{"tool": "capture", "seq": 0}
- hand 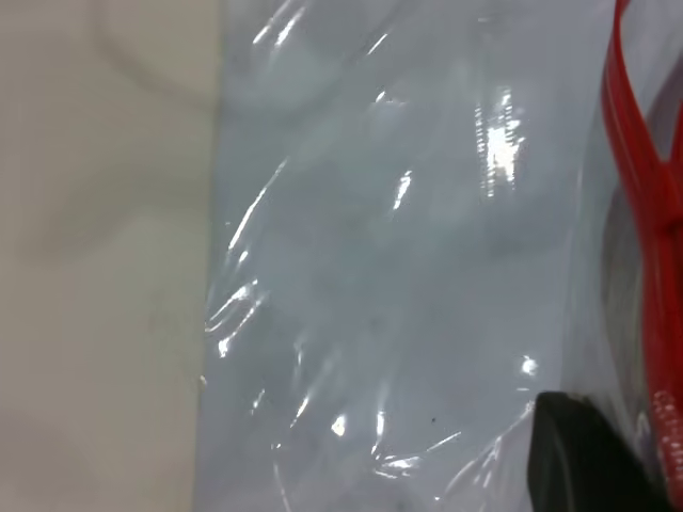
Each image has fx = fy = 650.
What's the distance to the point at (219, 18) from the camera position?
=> 305 millimeters
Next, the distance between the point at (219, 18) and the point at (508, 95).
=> 154 millimeters
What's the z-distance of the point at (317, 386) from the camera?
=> 221 millimeters
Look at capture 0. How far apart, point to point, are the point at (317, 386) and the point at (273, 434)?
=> 23 millimeters
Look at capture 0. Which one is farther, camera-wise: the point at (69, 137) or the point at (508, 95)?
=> the point at (69, 137)
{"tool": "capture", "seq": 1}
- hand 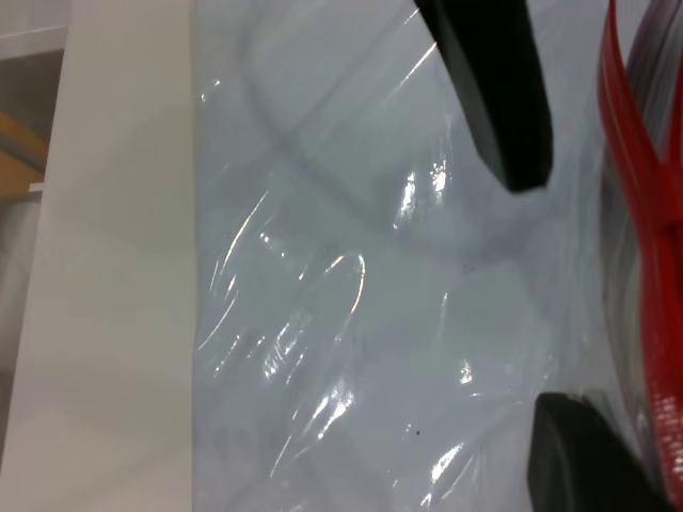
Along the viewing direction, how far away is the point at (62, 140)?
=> 331 millimeters
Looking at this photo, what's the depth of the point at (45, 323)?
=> 303 millimeters
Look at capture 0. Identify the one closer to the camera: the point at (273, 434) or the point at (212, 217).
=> the point at (273, 434)
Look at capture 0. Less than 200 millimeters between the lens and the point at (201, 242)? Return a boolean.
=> false
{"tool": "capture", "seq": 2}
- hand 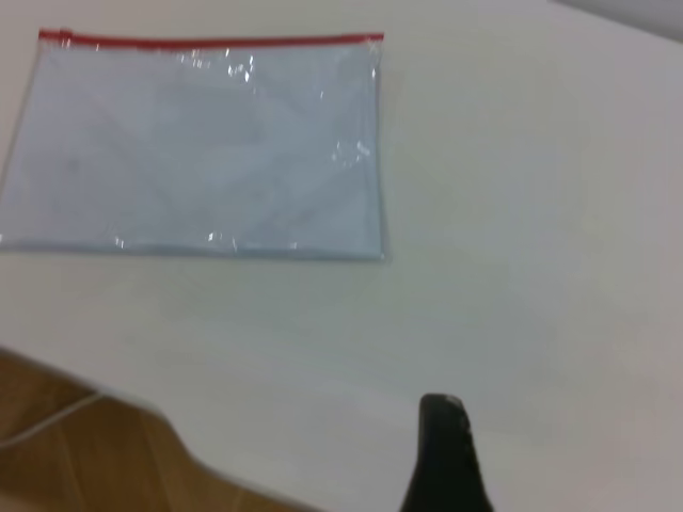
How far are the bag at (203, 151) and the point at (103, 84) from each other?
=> 121 millimeters
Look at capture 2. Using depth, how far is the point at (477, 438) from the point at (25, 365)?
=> 335 millimeters
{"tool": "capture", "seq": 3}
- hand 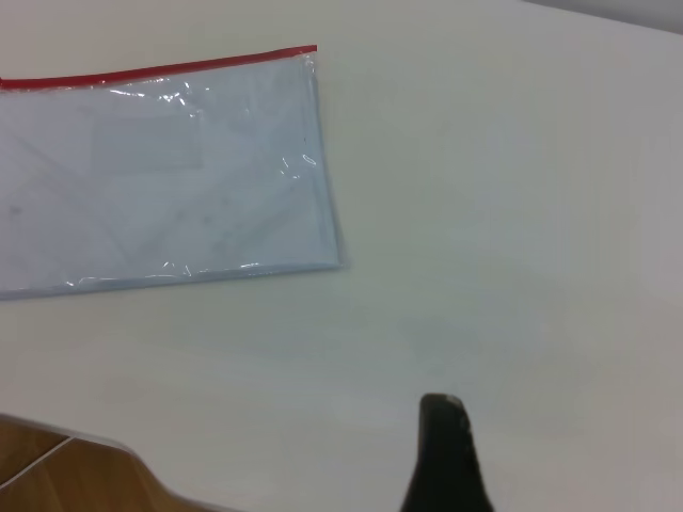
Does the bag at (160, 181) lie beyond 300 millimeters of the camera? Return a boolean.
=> true
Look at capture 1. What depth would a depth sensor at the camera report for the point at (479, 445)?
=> 223 millimeters
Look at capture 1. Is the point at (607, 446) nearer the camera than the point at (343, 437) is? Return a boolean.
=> true
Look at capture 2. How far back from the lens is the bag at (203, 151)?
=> 575 millimeters
